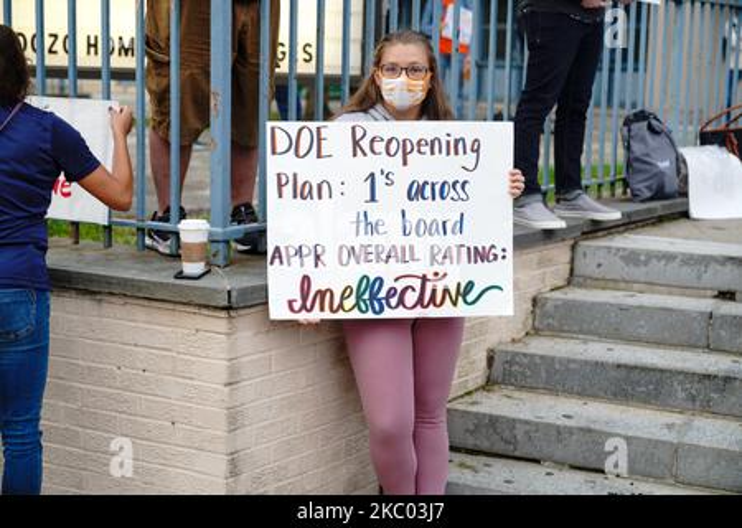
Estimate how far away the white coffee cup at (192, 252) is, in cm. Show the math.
Edges: (195, 218), (192, 278)
Real span ≈ 19.1 cm
Span in the image = √((195 − 192)² + (278 − 218)²) = 60 px
Focal length ≈ 1210 px
Distance = focal length × real span ÷ span in the image = 1210 × 19.1 ÷ 60 = 385.2 cm
